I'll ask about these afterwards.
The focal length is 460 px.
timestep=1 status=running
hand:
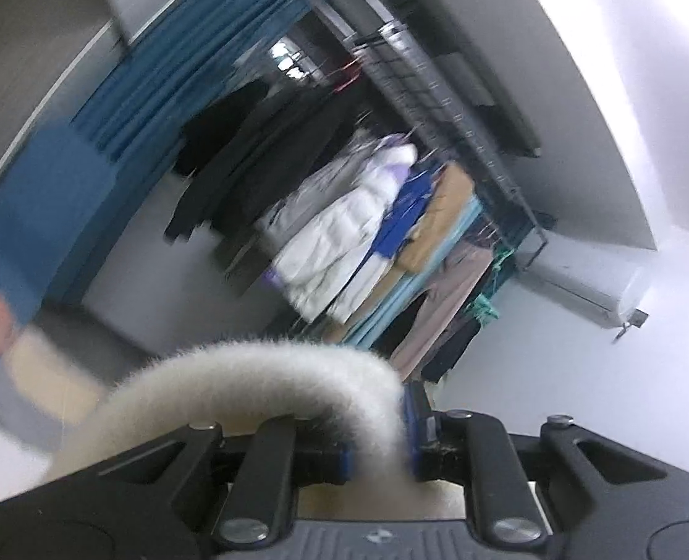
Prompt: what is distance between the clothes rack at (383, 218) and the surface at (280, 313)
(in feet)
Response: 4

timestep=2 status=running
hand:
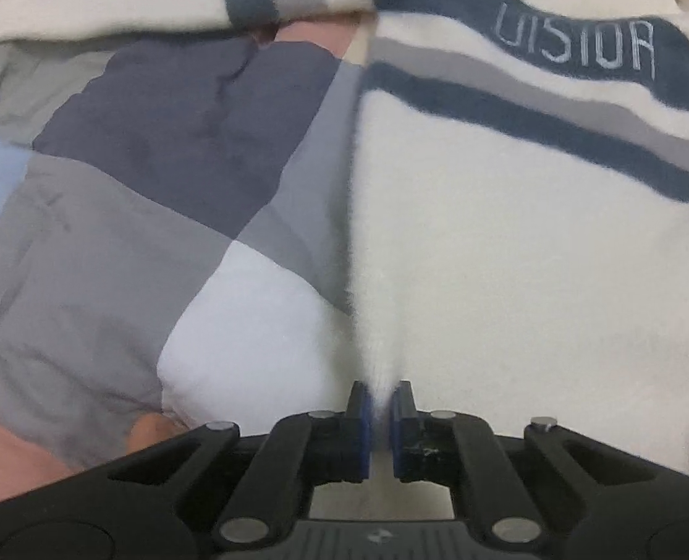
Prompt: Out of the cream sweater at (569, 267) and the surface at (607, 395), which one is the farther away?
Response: cream sweater at (569, 267)

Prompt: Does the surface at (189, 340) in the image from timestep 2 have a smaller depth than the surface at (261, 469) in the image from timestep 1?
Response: no

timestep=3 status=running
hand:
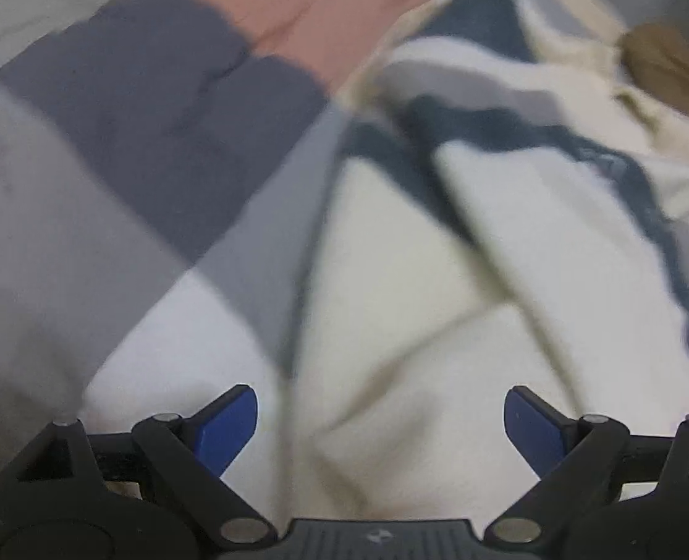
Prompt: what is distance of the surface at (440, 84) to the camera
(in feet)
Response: 1

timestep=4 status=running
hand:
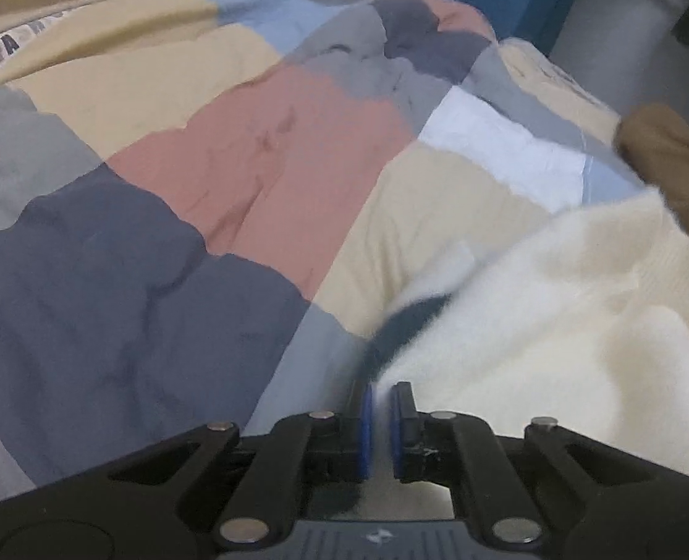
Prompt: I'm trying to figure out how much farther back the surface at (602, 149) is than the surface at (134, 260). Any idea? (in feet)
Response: 1

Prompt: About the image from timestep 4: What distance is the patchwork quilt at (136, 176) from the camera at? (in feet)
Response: 1

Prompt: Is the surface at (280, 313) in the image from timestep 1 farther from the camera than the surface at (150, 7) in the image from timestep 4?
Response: yes

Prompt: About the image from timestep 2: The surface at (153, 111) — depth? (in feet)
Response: 1

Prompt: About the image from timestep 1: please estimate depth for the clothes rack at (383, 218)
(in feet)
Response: 6

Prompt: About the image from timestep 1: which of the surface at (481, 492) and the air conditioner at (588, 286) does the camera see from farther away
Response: air conditioner at (588, 286)

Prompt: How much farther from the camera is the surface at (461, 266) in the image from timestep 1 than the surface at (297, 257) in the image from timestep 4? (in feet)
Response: 6

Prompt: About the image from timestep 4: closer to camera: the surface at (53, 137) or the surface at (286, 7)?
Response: surface at (53, 137)

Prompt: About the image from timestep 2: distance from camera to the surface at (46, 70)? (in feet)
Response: 1

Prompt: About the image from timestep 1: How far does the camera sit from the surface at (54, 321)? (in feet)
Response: 7

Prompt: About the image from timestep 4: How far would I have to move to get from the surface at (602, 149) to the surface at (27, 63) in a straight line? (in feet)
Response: 2

